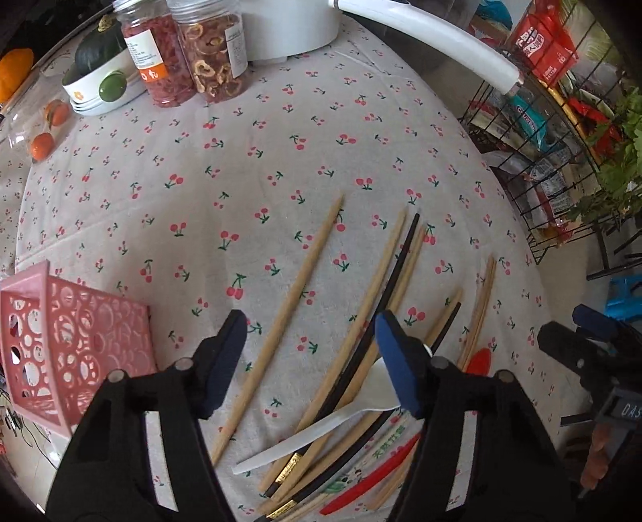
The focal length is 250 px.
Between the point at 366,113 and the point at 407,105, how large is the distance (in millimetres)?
58

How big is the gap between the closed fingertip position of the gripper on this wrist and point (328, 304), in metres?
0.033

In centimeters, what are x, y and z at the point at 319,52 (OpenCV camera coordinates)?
(1.2, -25.2, 23.6)

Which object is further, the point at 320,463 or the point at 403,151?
the point at 403,151

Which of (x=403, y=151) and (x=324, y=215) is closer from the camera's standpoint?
(x=324, y=215)

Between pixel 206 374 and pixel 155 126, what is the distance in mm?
244

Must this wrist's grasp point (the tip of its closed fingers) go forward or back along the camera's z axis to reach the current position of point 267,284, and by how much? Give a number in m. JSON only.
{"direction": "forward", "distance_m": 0.032}

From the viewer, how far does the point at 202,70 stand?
163 mm

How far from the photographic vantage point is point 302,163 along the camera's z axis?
18.9 centimetres

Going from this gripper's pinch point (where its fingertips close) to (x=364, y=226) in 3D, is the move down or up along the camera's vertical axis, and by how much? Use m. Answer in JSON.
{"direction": "up", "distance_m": 0.054}

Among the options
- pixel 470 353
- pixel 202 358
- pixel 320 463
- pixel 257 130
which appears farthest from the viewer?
pixel 257 130

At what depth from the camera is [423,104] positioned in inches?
8.81

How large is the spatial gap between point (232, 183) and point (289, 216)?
0.053 meters

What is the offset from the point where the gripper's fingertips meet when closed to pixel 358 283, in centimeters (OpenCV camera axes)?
(3.3, -1.4, 3.6)

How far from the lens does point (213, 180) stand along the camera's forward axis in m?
0.180

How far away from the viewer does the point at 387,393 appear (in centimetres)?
13.6

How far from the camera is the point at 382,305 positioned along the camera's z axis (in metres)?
0.161

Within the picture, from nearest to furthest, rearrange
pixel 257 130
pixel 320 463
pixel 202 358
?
1. pixel 202 358
2. pixel 320 463
3. pixel 257 130

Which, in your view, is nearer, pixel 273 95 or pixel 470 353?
pixel 470 353

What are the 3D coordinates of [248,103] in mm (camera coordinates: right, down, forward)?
(-60, -145, 204)

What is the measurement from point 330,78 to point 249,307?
0.802 ft

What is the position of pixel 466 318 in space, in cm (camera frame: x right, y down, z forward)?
(12.4, 5.2, 16.2)

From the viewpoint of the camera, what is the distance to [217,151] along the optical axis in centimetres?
18.7

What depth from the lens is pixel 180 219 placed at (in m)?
0.170

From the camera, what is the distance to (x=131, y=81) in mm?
162

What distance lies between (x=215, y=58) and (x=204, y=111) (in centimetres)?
5.9

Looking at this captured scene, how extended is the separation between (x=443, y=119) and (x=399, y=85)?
0.215 ft
